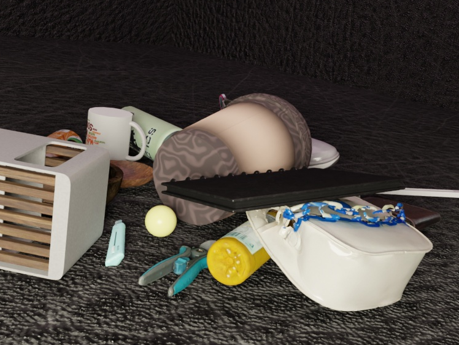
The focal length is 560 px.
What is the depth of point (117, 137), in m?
0.942
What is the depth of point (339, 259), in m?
0.618
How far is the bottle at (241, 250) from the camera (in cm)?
69.3
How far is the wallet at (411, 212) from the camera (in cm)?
93.0
